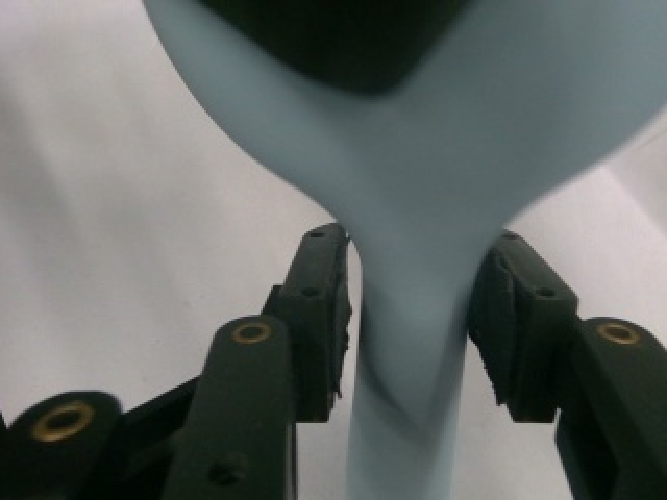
For point (234, 207) versus point (478, 313), closer to the camera is point (478, 313).
Relative to the camera, point (499, 376) sits at a depth of 3 in.
Looking at point (230, 338) and point (613, 298), the camera sits closer to point (230, 338).
